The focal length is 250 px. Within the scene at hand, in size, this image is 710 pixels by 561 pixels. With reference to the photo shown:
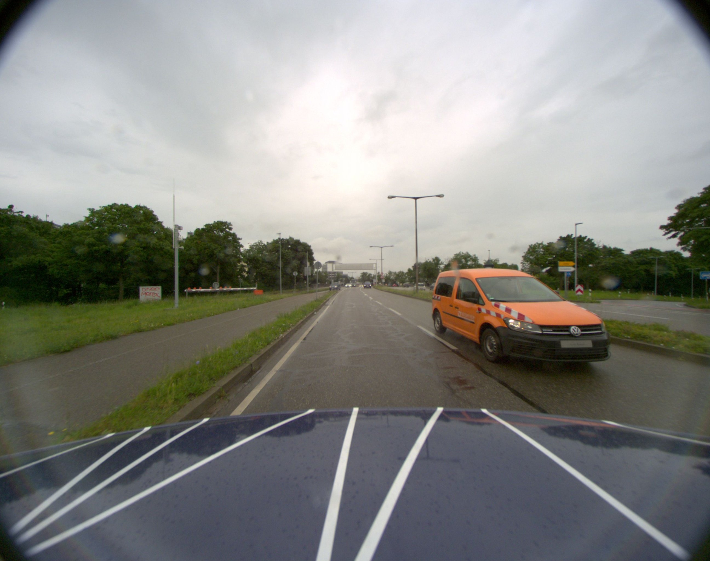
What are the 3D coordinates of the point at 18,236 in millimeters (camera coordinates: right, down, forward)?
(-37731, -5198, 27821)

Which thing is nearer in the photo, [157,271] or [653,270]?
[157,271]

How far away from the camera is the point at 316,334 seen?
808cm

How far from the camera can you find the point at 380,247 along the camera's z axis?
60207 mm

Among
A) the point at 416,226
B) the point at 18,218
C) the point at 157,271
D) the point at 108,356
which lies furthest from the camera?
the point at 157,271

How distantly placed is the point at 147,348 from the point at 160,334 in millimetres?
1759

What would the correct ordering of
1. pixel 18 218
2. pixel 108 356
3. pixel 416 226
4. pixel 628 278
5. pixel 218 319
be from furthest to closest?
pixel 628 278, pixel 18 218, pixel 416 226, pixel 218 319, pixel 108 356

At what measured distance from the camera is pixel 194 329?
8.49 metres

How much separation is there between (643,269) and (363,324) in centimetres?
11322

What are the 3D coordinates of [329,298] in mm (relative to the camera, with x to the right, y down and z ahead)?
(-2649, 1481, 25004)

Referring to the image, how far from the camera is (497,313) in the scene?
18.3ft

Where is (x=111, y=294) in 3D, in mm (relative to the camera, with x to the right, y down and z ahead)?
(-37365, 1704, 38045)

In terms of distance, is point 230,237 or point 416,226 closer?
point 416,226

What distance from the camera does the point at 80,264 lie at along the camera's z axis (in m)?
32.3

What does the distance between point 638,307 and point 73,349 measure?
92.9 ft

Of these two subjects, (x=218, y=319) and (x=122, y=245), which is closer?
(x=218, y=319)

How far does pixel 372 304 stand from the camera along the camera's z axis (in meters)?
18.3

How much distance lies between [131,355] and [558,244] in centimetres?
7685

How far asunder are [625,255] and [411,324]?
95.1 m

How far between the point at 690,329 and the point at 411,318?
8913mm

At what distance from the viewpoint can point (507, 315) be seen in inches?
217

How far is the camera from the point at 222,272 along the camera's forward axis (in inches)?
1789

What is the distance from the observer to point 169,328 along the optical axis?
27.3ft
